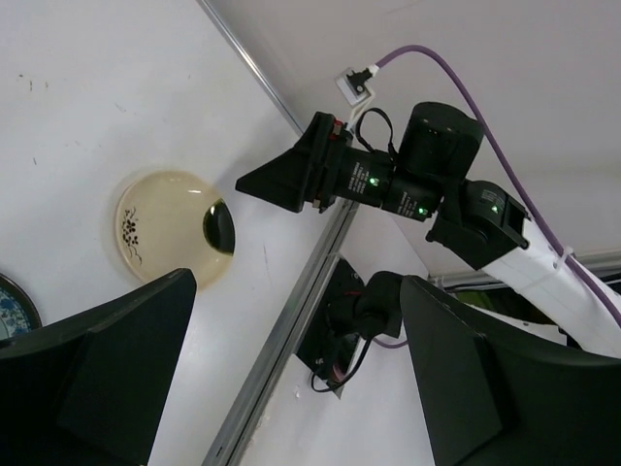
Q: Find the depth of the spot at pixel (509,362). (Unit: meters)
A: 0.069 m
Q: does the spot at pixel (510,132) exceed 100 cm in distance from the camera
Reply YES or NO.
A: NO
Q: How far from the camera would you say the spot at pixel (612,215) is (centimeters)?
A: 62.9 cm
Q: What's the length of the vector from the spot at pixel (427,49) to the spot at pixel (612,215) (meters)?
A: 0.419 m
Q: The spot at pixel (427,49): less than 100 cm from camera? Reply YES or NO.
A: YES
